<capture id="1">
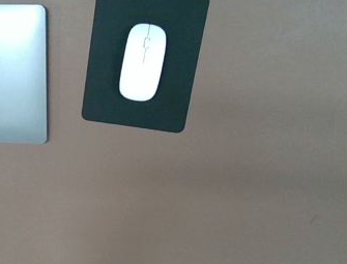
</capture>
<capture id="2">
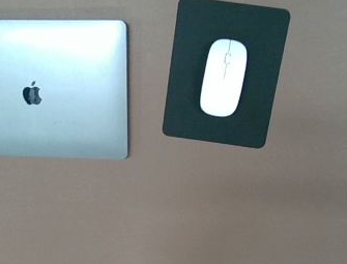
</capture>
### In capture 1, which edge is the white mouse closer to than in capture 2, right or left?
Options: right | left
left

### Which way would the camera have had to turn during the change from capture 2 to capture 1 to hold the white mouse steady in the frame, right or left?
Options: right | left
left

